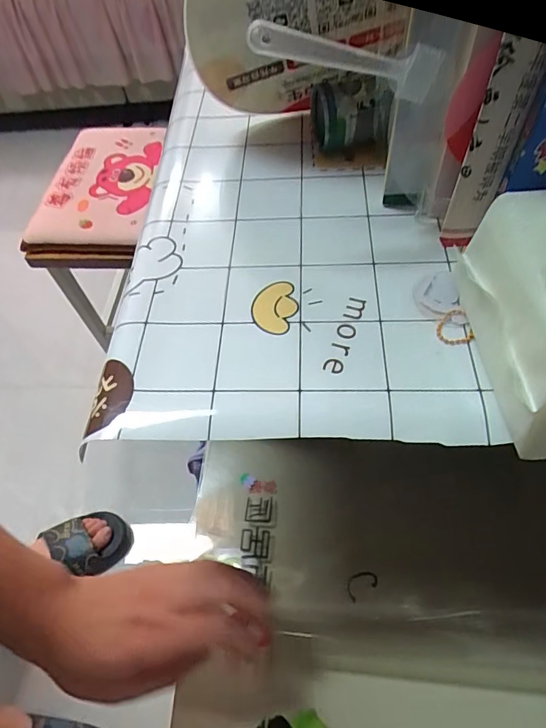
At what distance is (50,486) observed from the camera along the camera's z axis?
132.7 centimetres

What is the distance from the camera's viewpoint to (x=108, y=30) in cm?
144.4

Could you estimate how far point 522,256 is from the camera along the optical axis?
201mm

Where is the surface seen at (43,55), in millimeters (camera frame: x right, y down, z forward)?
(-764, -1028, 1491)

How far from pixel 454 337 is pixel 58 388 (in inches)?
46.74

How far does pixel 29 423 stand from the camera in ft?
4.181

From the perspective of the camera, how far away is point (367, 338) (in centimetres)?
26.5

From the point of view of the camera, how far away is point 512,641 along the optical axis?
39.2cm

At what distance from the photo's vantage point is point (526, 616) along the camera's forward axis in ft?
1.298

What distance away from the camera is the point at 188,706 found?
0.400 metres

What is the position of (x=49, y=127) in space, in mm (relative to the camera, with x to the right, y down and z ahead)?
(-929, -984, 1861)

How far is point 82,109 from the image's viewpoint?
1864 mm

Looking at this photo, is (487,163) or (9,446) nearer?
(487,163)

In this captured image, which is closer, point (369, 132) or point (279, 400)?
point (279, 400)

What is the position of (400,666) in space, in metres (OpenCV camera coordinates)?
(0.114, 0.271, 0.401)

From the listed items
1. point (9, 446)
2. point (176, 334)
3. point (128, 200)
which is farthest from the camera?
point (9, 446)

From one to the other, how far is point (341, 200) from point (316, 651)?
0.388 m

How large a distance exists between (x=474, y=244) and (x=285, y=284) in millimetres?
113

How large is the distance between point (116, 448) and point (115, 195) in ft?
2.477

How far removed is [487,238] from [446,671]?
380 millimetres

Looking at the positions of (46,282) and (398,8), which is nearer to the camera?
(398,8)

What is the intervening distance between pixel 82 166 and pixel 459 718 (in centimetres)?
98.5

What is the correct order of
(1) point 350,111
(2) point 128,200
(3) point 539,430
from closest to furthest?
(3) point 539,430, (1) point 350,111, (2) point 128,200
